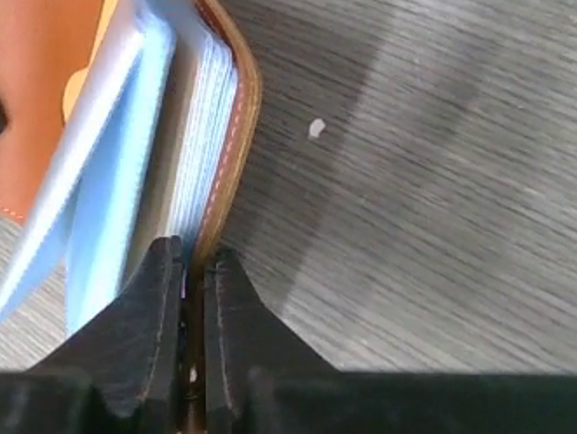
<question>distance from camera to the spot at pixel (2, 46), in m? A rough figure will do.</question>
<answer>0.20 m</answer>
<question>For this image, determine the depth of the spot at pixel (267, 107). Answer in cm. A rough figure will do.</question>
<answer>18 cm</answer>
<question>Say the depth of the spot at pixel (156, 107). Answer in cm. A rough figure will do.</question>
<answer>13 cm</answer>
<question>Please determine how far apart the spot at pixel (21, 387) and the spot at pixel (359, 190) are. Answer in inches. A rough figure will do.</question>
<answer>6 in</answer>
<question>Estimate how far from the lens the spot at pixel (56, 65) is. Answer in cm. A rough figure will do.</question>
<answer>20 cm</answer>
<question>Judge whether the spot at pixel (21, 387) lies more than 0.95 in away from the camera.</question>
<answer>yes</answer>
